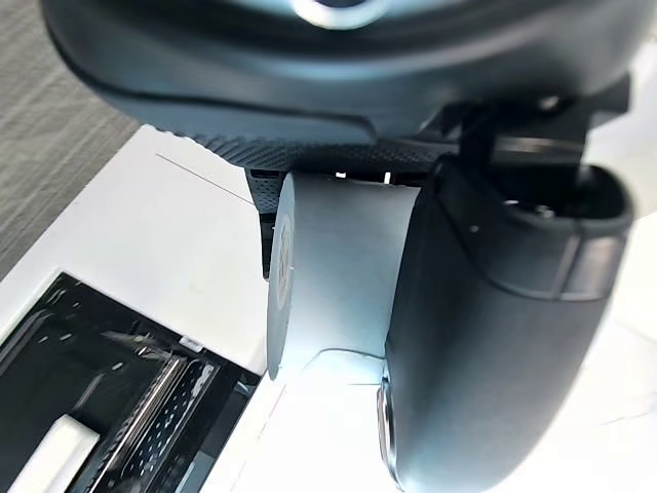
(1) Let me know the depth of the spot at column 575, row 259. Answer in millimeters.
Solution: 38 millimeters.
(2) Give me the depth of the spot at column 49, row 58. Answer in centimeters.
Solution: 66.9 centimeters.
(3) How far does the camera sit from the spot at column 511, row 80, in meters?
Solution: 0.042 meters.
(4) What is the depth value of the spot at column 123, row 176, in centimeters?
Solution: 92.1 centimeters.
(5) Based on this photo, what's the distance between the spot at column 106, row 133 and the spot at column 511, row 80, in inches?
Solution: 45.4 inches.
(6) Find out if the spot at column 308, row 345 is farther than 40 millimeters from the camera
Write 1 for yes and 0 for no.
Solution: 1
